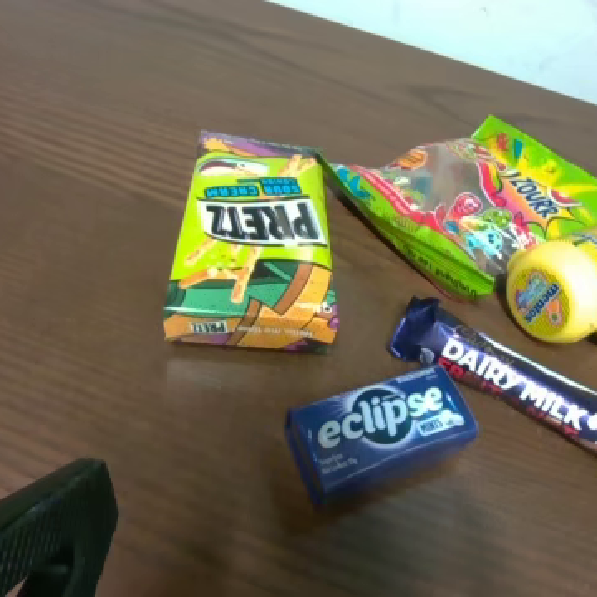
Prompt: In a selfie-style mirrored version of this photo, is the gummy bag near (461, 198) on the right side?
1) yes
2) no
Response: 2

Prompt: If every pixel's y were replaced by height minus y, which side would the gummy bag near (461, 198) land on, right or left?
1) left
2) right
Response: 2

